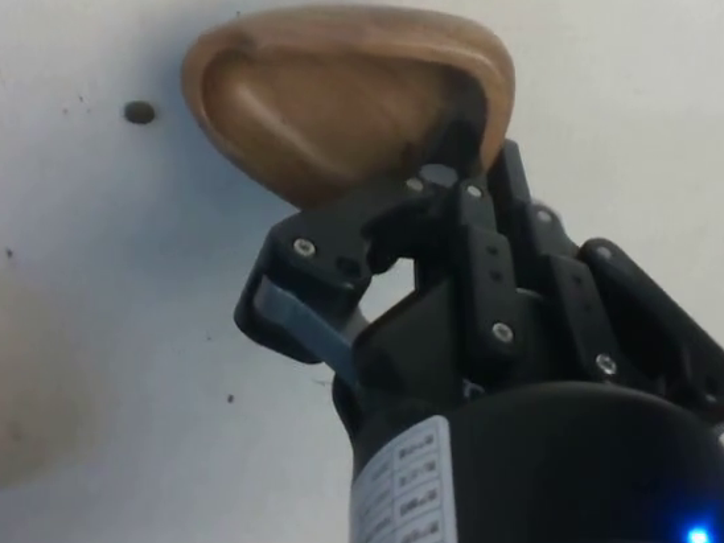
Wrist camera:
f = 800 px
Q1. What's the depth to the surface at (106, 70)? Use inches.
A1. 10.5 inches

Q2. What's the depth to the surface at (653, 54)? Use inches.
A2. 12.8 inches

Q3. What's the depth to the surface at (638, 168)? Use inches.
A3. 14.0 inches

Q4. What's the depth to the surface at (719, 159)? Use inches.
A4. 14.5 inches

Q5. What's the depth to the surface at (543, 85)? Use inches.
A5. 12.6 inches

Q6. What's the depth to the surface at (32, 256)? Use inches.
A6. 11.7 inches

